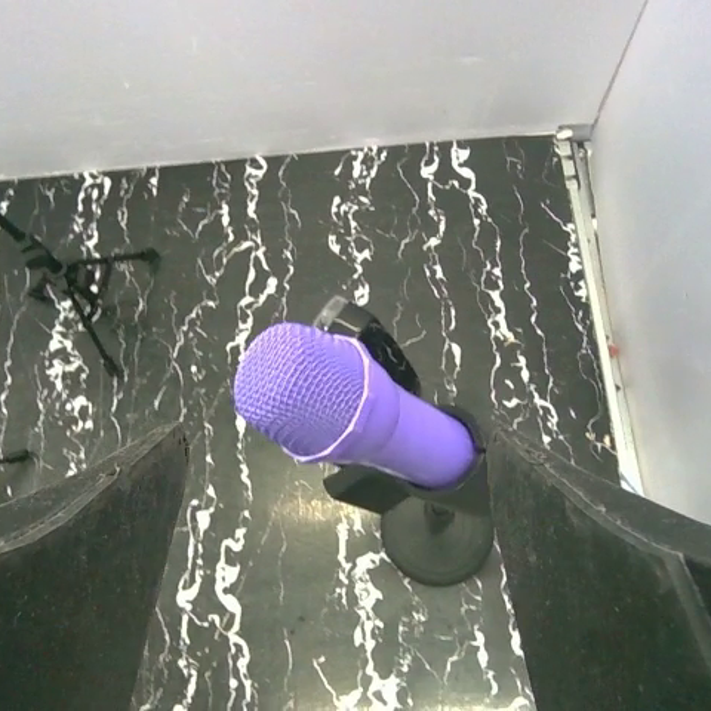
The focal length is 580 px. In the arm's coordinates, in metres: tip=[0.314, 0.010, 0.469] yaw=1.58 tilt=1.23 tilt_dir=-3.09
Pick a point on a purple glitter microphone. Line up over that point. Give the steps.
Purple glitter microphone: at (311, 388)
Where the gripper would land: (384, 546)
Error right in the image ≈ -0.012 m
Error up in the image ≈ 0.027 m
Image right, in the arm's axes = (cos(yaw), sin(yaw)) = (cos(1.58), sin(1.58)) = (-0.009, 1.000)
Image up, in the arm's axes = (-sin(yaw), cos(yaw)) = (-1.000, -0.009)
Move = error right · image right + error up · image up = -0.012 · (-0.009, 1.000) + 0.027 · (-1.000, -0.009) = (-0.027, -0.012) m
Goal = tip + move = (0.314, 0.010) + (-0.027, -0.012) = (0.287, -0.002) m
Distance to move = √((-0.027)² + (-0.012)²) = 0.030 m
Lined up to begin with (within 0.02 m)? 0.030 ≥ 0.02, so no
